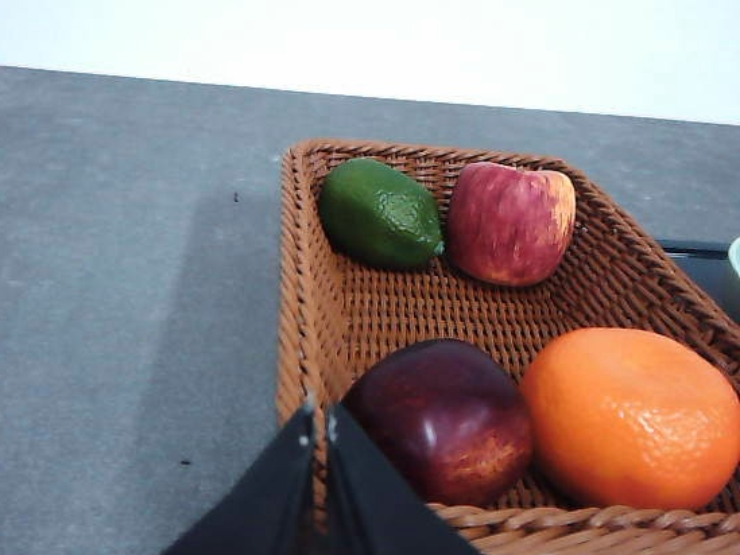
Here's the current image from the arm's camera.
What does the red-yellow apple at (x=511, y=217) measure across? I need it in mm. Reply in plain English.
Around 67 mm, I'd say.

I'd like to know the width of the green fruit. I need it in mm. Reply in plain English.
I'd say 57 mm.

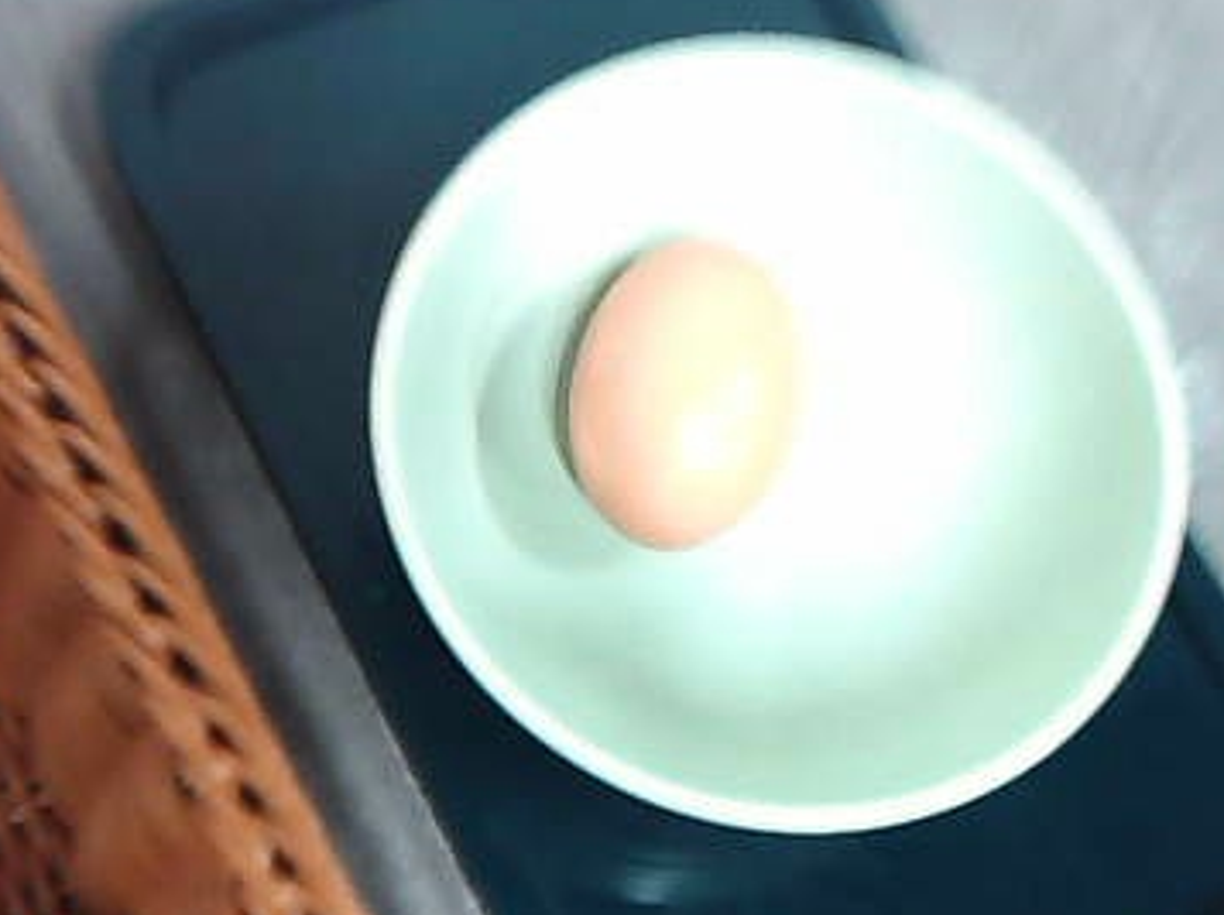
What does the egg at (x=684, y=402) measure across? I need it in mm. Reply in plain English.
Around 43 mm, I'd say.

